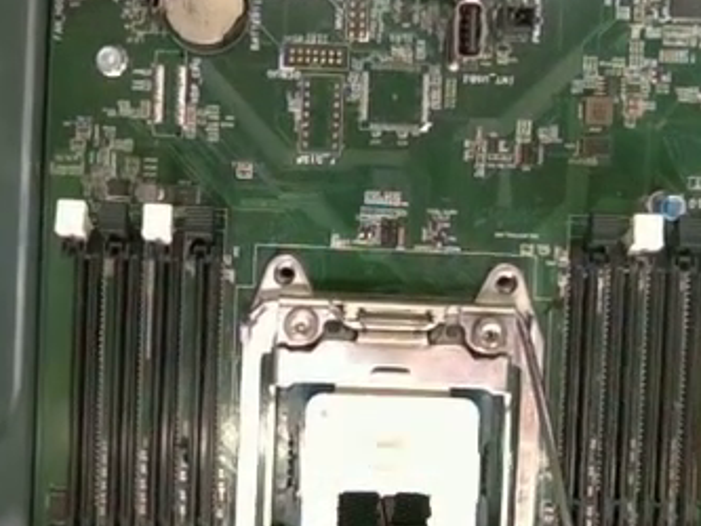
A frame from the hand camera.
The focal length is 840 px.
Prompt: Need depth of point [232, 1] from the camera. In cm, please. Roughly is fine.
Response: 20 cm

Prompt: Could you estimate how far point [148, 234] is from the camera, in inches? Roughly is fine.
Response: 8 in

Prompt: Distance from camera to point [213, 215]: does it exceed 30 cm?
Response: nope

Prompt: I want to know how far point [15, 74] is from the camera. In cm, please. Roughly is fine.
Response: 20 cm

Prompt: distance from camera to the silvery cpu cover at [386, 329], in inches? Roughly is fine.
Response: 8 in

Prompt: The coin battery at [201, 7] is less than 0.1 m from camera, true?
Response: nope

